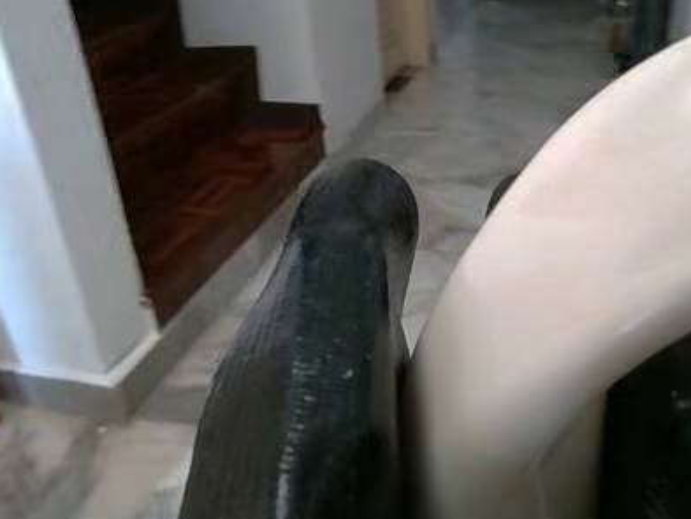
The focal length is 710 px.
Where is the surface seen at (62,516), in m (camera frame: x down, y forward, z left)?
(0.405, 1.173, 0.446)

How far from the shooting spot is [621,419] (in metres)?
0.064

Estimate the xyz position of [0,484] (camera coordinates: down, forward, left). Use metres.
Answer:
(0.378, 1.251, 0.578)

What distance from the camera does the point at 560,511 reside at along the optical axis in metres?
0.066

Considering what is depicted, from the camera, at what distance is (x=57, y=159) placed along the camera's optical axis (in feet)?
3.695

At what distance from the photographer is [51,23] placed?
1080 millimetres

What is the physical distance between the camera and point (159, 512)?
1.155 meters

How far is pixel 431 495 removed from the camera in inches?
2.46

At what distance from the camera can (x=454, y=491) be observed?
0.201 ft

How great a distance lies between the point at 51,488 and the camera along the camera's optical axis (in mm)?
1229

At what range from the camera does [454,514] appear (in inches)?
2.45

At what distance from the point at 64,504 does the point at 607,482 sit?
1280 millimetres

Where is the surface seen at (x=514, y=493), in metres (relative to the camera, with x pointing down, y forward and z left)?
(0.020, 0.061, -0.015)
